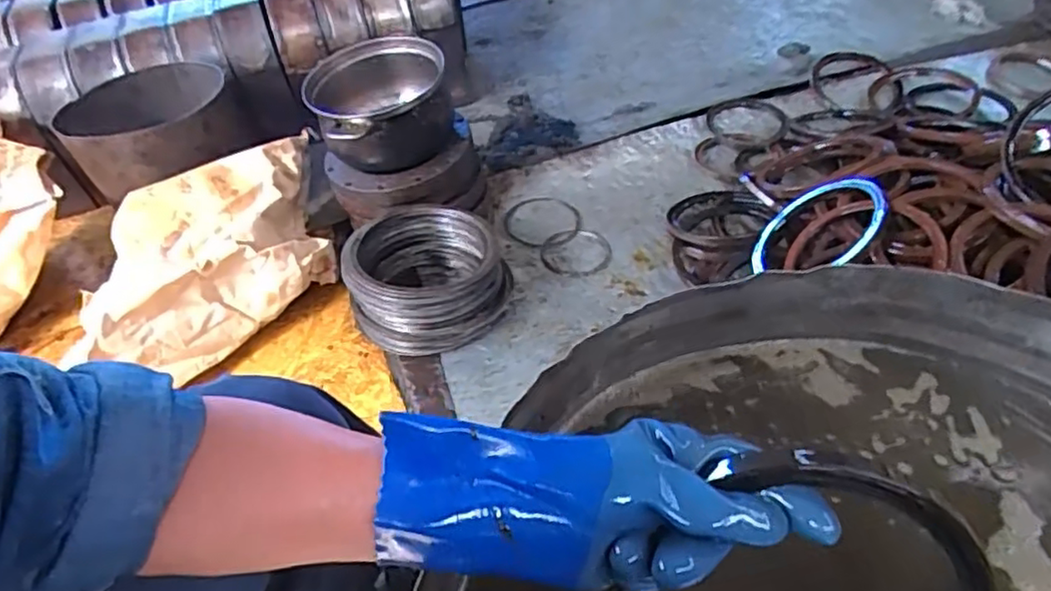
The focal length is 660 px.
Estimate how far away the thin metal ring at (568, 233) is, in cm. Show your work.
Edges: (503, 229), (581, 216)
Real size ~ 14.7 cm
Size in pixels = sqrt((581 - 503)**2 + (229 - 216)**2) = 79 px
Distance = focal length * real size / size in pixels = 660 * 14.7 / 79 = 122.8 cm
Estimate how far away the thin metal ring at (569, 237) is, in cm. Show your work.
Edges: (538, 253), (612, 253)
Real size ~ 12.9 cm
Size in pixels = 612 - 538 = 74 px
Distance = focal length * real size / size in pixels = 660 * 12.9 / 74 = 115.1 cm
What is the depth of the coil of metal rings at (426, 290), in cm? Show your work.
Edges: (341, 278), (513, 278)
Real size ~ 26.2 cm
Size in pixels = 513 - 341 = 172 px
Distance = focal length * real size / size in pixels = 660 * 26.2 / 172 = 100.5 cm
